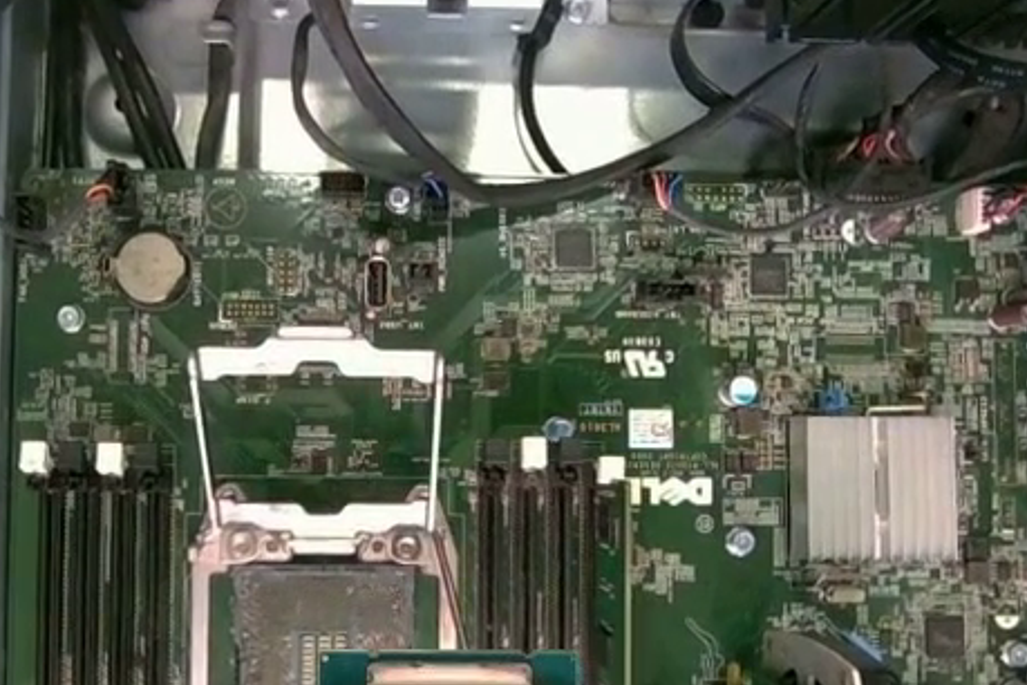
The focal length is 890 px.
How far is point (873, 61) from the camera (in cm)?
25.9
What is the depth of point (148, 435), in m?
0.255
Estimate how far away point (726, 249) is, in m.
0.262
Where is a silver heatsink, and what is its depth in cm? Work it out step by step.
Position in the image: (871, 477)
Endpoints: (790, 489), (956, 489)
Size in the image = 956 - 790 = 166 px
Physical size ~ 4.5 cm
Distance = focal length * physical size / size in the image = 890 * 4.5 / 166 = 24.1 cm
